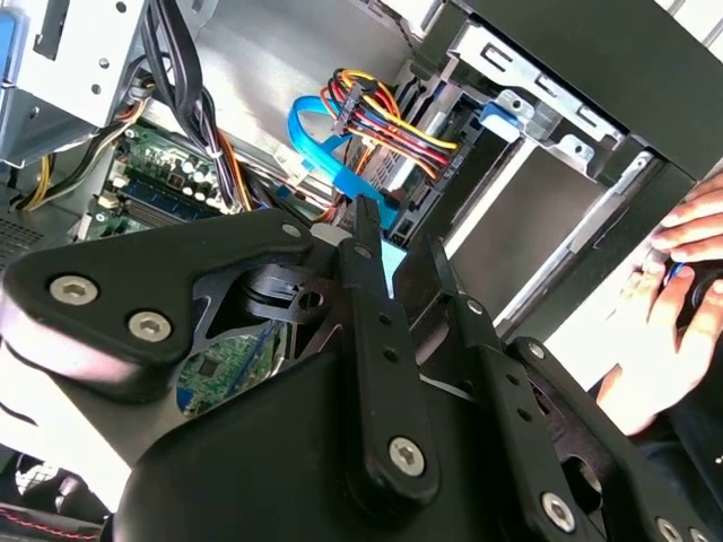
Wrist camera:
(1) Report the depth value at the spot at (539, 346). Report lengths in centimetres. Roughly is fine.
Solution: 12
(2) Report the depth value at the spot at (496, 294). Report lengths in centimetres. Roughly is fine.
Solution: 27
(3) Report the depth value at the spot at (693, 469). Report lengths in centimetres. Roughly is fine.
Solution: 54
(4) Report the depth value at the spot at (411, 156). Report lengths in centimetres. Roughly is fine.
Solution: 19
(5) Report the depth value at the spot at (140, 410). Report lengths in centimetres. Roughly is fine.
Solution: 7
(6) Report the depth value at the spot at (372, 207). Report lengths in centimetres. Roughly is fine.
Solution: 16
